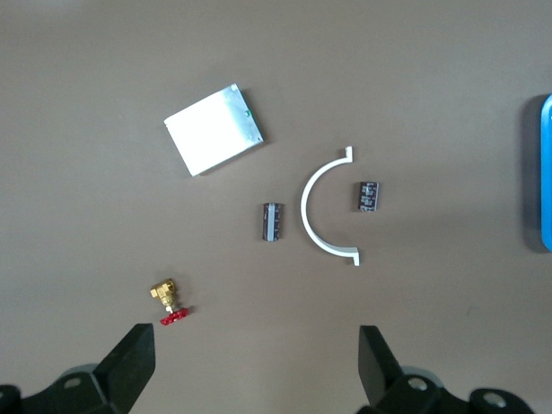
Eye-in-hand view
The distance between the camera and point [232, 277] comes out to sixty-three centimetres.
Point [462, 86] lies at roughly fifty-six centimetres from the camera.
Along the camera's viewing axis, point [468, 66] is fifty-six centimetres out.
